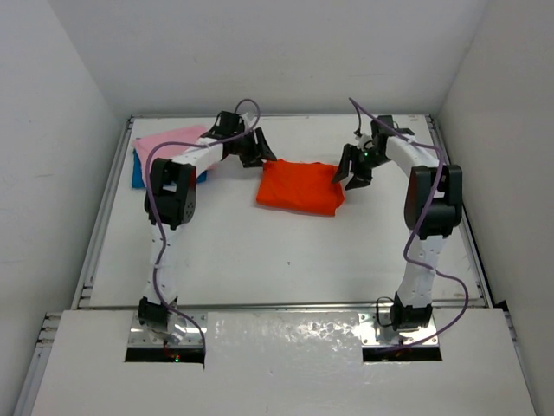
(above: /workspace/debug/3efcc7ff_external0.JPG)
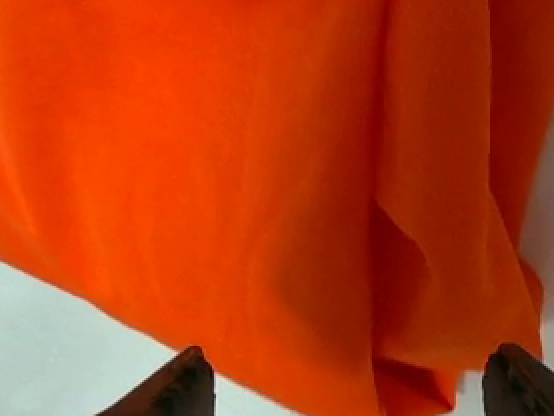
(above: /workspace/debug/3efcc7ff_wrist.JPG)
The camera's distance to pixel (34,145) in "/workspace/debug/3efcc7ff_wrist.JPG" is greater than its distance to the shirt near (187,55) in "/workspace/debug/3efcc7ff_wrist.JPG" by 4.1 centimetres.
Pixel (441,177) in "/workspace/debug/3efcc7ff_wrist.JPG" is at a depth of 14.6 centimetres.
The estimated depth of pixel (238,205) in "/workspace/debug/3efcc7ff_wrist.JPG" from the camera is 17.3 centimetres.
